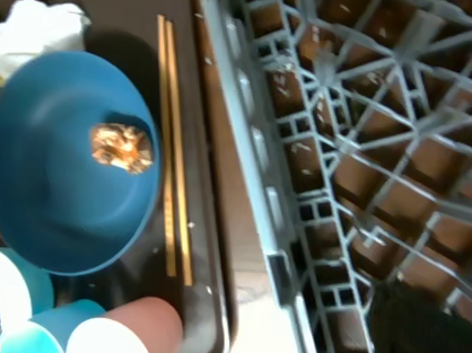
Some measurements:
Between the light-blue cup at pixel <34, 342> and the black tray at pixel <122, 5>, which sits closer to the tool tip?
the light-blue cup

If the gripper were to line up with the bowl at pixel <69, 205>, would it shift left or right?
left

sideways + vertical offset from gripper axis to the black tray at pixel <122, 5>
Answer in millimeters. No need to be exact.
61 millimeters left; 80 millimeters up

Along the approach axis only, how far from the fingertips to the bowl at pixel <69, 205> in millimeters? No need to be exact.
265 millimeters

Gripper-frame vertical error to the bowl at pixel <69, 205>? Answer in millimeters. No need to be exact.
111 millimeters down

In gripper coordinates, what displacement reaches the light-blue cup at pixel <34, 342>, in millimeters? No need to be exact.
134 millimeters left; 195 millimeters down; 164 millimeters forward

